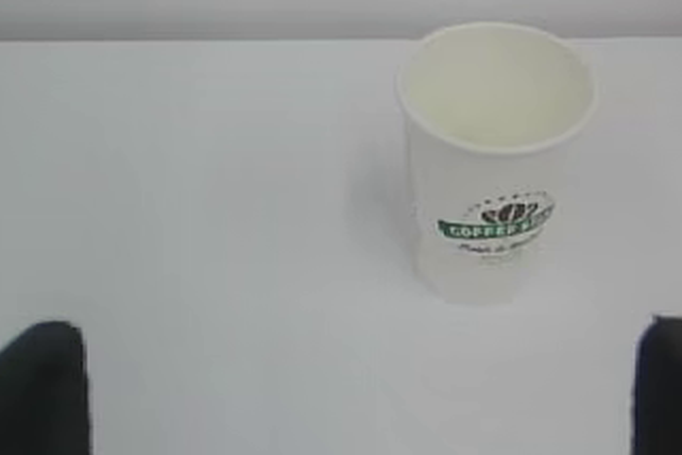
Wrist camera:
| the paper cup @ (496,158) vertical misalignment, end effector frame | down by 9.6 centimetres |
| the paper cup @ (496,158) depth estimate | 43.4 centimetres |
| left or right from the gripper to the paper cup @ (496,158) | right |
